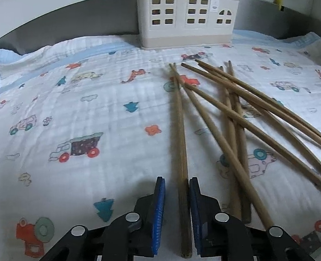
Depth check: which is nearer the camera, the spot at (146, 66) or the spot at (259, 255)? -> the spot at (259, 255)
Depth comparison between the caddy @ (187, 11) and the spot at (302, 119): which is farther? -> the caddy @ (187, 11)
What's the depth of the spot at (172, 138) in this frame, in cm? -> 15.6 centimeters
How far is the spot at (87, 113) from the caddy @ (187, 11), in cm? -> 23.2 centimeters
